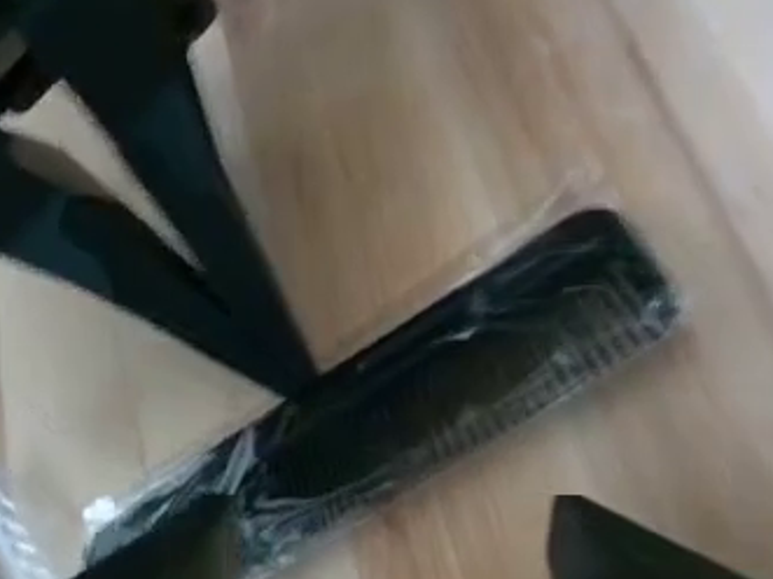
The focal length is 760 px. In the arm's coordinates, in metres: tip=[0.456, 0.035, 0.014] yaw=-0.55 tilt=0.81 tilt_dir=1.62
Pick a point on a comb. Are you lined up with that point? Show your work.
Comb: at (482, 381)
Going straight down, the gripper lands at: (446, 537)
Gap right in the image: about 0.010 m
Gap up in the image: about 0.024 m
Image right, in the arm's axes = (cos(yaw), sin(yaw)) = (cos(-0.55), sin(-0.55)) = (0.853, -0.523)
Image up, in the arm's axes = (-sin(yaw), cos(yaw)) = (0.523, 0.853)
Move = gap right * image right + gap up * image up = 0.010 * (0.853, -0.523) + 0.024 * (0.523, 0.853) = (0.021, 0.015) m
Target = tip + move = (0.456, 0.035) + (0.021, 0.015) = (0.477, 0.050) m
Distance to move = sqrt(0.021^2 + 0.015^2) = 0.026 m
Lined up (within 0.02 m)? 0.026 >= 0.02, so no
